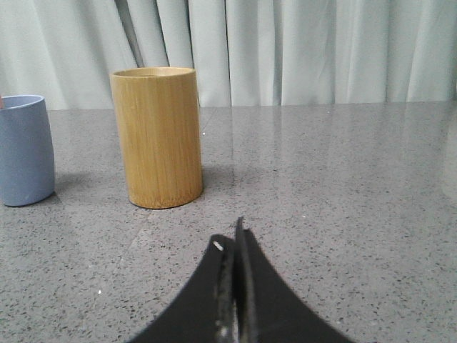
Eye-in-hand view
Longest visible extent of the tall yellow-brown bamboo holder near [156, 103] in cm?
14.8
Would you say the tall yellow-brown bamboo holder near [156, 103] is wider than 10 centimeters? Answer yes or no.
no
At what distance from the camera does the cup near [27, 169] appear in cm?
36.0
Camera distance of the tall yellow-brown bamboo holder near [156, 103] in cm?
31.4
